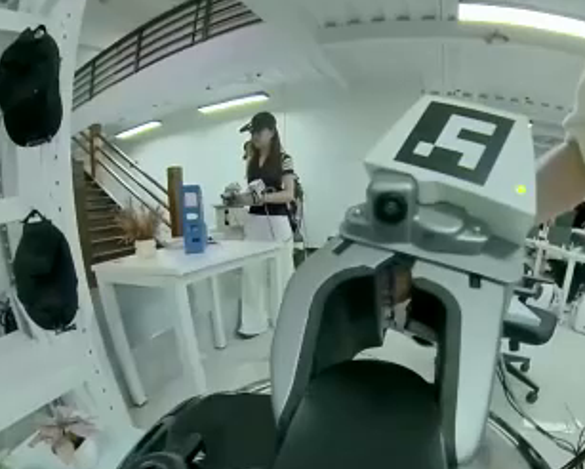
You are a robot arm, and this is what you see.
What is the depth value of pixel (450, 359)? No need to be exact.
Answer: about 4 inches
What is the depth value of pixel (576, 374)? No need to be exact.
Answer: about 49 inches
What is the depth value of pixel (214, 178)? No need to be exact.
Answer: about 197 inches
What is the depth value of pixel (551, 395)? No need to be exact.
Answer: about 43 inches
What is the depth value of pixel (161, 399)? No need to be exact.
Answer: about 56 inches
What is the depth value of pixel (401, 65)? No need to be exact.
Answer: about 144 inches
